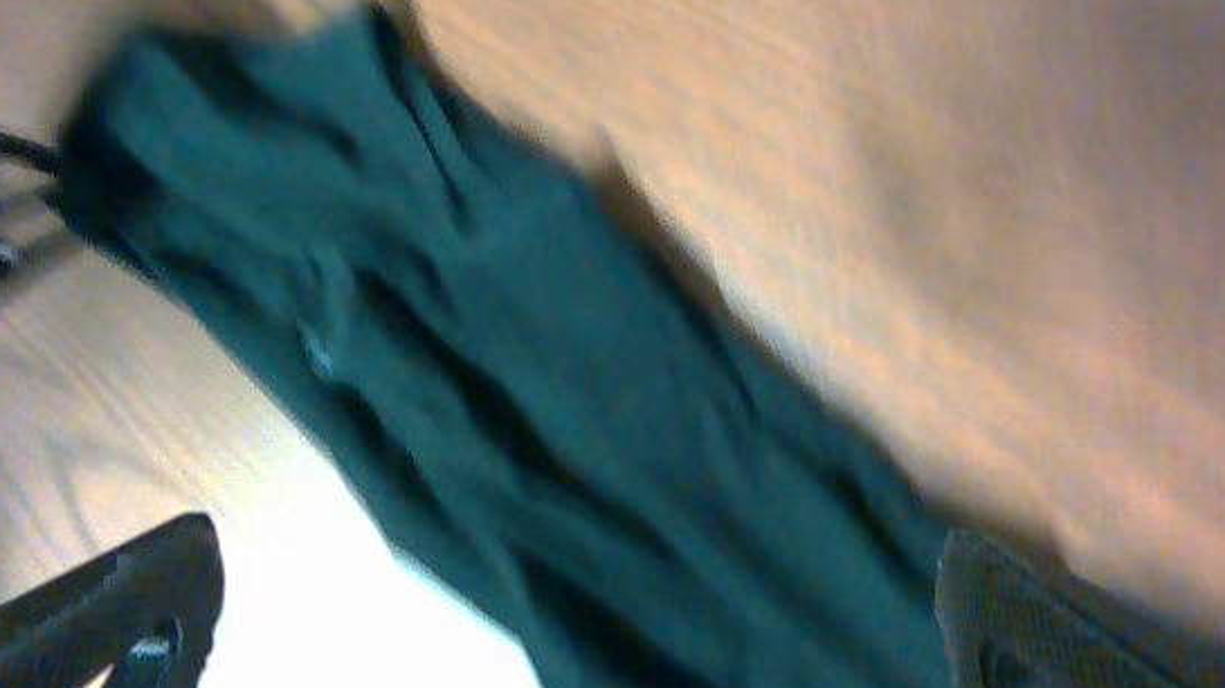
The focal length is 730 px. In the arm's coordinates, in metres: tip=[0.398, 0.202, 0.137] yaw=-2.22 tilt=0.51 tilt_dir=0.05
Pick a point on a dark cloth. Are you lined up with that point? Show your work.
Dark cloth: at (621, 482)
Going straight down, the gripper lands at: (732, 401)
Gap right in the image ~ -0.036 m
Gap up in the image ~ -0.030 m
Image right, in the arm's axes = (cos(yaw), sin(yaw)) = (cos(-2.22), sin(-2.22)) = (-0.605, -0.797)
Image up, in the arm's axes = (-sin(yaw), cos(yaw)) = (0.797, -0.605)
Move = gap right * image right + gap up * image up = -0.036 * (-0.605, -0.797) + (-0.030) * (0.797, -0.605) = (-0.002, 0.047) m
Goal = tip + move = (0.398, 0.202) + (-0.002, 0.047) = (0.396, 0.249) m
Length of the move = sqrt((-0.002)**2 + 0.047**2) = 0.047 m
Lined up (within 0.02 m)? 0.047 >= 0.02, so no
